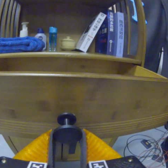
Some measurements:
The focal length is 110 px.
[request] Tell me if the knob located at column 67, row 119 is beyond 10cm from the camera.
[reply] Yes.
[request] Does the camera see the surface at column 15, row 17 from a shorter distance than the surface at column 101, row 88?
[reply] No.
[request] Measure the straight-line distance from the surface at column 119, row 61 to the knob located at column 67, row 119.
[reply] Roughly 28.8cm.
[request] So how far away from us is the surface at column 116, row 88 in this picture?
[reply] Roughly 15.4cm.
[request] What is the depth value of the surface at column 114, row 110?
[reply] Roughly 16.8cm.
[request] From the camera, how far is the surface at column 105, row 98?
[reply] Roughly 15.7cm.
